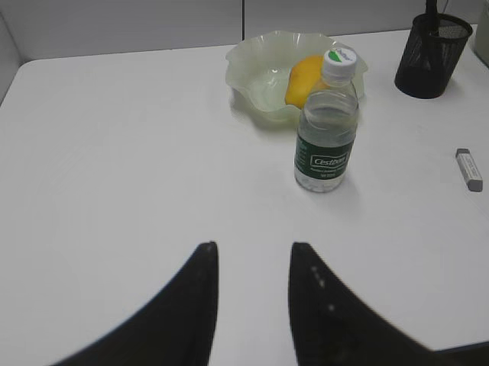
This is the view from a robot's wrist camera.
Before the grasp: does the bottle fit within a 3 centimeters grip aperture? Yes or no? Answer: No
what depth is the bottle at
A rough figure will do. Answer: Approx. 38 centimeters
I want to know how far the grey-ended white eraser is from the camera. A rough figure will do. Answer: Approx. 47 centimeters
What distance is there between the bottle at (326, 131) and the grey-ended white eraser at (466, 162)? A rough figure will do. Answer: Approx. 21 centimeters
